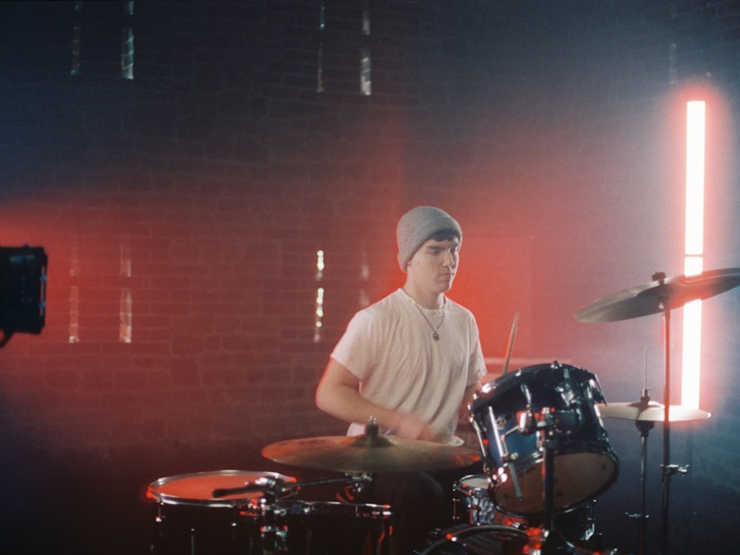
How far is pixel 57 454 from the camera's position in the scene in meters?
6.24

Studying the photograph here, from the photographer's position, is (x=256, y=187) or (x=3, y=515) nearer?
(x=3, y=515)

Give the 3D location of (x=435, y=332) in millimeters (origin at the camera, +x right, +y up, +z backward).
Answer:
(296, -249, -3738)

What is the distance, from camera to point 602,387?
23.4 feet

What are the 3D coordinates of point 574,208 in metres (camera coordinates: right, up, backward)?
(1.82, 0.61, -7.34)

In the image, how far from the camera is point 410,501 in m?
3.21

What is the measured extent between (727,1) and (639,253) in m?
2.17

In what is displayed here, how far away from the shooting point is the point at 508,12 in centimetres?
724

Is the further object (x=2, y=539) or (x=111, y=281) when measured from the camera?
(x=111, y=281)

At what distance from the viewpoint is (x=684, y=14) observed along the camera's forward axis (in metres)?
7.02

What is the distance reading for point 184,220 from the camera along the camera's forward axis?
21.5 feet

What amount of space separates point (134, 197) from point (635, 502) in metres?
4.54

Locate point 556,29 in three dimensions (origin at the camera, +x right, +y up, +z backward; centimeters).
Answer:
(166, 221, -734)

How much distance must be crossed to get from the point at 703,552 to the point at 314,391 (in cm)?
313

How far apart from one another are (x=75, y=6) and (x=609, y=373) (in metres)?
5.34

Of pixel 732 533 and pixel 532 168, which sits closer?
pixel 732 533

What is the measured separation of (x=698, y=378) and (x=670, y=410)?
8.45ft

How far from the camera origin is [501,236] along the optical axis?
285 inches

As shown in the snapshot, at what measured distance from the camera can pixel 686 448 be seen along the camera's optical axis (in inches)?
273

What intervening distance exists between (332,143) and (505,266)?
6.10 ft

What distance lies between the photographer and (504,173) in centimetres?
723
